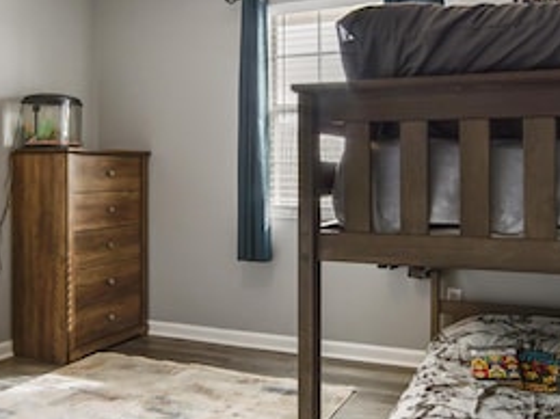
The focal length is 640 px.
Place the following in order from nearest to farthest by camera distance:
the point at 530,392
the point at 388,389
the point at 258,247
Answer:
the point at 530,392 < the point at 388,389 < the point at 258,247

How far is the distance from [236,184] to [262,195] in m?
0.27

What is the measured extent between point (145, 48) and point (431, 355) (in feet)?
9.38

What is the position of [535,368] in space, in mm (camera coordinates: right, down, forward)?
(974, 605, 2472)

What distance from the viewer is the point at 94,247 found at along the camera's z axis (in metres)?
3.94

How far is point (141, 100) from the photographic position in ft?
14.6

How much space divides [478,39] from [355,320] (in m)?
2.91

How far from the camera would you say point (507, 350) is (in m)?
2.60

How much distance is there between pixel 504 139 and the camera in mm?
1287

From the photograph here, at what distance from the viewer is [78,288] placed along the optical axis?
3.82 metres

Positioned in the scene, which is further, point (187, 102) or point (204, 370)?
point (187, 102)

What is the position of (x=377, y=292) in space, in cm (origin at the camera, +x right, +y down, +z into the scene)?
(58, 49, 384)

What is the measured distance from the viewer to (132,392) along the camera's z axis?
3259mm

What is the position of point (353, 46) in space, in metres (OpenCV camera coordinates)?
(0.15, -0.33, 1.27)

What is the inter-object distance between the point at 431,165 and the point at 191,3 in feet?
11.2

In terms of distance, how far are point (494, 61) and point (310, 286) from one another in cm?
57

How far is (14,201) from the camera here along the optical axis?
3904 mm

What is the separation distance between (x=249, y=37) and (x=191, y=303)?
1.81m

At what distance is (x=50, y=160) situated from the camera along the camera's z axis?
3.74 metres

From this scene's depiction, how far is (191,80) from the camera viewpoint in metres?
4.30

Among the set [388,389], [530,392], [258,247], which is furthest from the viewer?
[258,247]

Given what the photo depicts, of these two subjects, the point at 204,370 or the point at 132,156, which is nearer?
the point at 204,370

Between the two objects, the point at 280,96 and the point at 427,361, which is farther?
the point at 280,96
